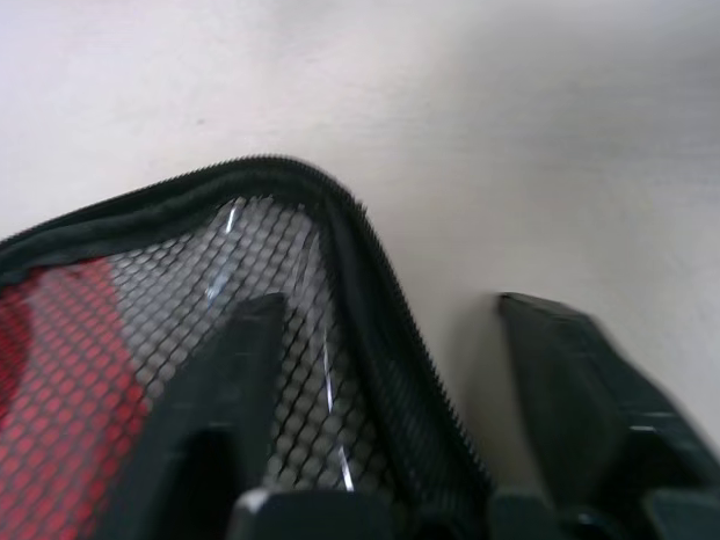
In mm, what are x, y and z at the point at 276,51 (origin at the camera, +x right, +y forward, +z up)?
(-29, 158, 76)

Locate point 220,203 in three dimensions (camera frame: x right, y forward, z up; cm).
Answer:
(-3.8, 12.4, 1.8)

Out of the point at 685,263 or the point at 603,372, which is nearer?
the point at 603,372

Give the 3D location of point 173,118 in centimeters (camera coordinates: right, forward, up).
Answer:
(-6.1, 15.0, 5.0)

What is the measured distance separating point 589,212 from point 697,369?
0.132 ft

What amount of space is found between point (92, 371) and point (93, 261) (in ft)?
0.106

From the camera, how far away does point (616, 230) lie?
10.6 centimetres

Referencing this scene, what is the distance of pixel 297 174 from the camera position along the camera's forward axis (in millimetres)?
122

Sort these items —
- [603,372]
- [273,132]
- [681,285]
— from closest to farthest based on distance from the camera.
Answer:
[603,372] < [681,285] < [273,132]

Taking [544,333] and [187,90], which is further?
[187,90]

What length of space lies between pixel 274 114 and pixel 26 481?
0.364ft

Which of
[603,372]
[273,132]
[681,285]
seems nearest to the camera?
[603,372]

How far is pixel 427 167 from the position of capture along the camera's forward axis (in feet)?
0.397

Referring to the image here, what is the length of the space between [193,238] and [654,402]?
10.6cm

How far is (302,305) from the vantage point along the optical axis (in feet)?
0.329

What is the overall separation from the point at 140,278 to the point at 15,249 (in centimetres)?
3.5

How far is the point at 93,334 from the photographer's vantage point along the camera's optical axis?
11.1cm

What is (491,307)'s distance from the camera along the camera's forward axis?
3.96 inches

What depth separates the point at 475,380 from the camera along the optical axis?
0.306ft

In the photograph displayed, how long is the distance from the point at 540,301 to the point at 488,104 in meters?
0.064

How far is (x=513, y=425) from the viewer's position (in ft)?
0.295

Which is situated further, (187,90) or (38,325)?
(187,90)

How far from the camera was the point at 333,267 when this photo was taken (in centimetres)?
10.2
